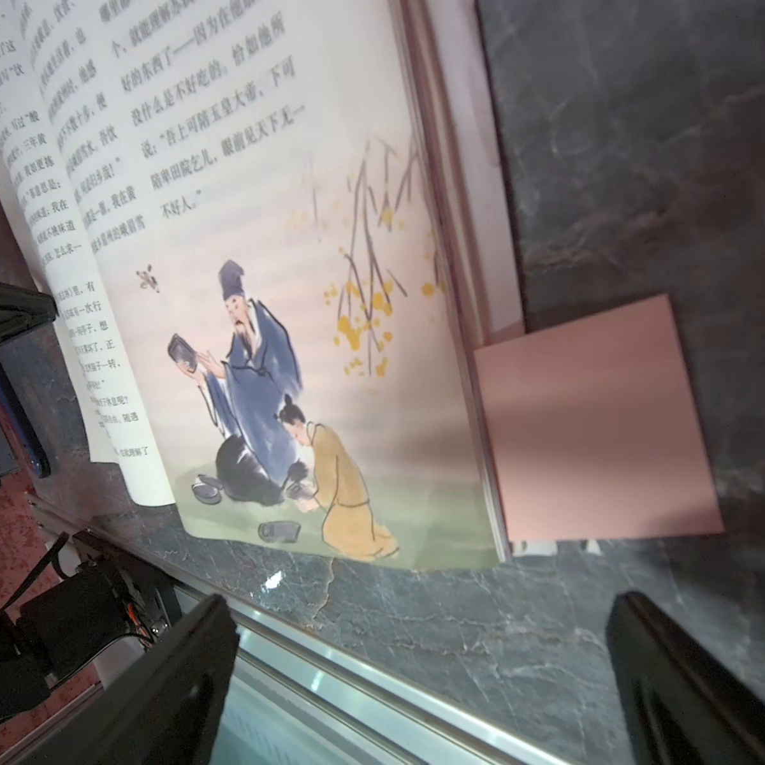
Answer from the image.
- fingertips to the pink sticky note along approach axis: 1 in.
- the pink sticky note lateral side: Right.
